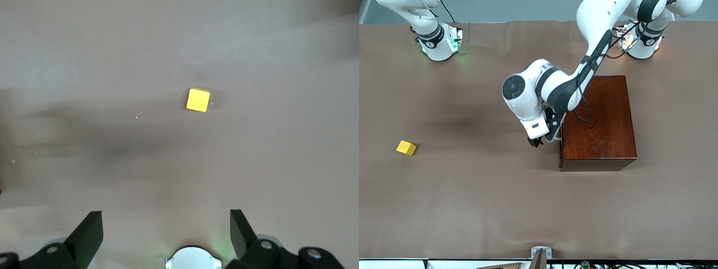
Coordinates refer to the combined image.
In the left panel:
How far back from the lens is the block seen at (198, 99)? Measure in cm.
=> 53.3 cm
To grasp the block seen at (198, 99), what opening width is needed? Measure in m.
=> 0.054 m
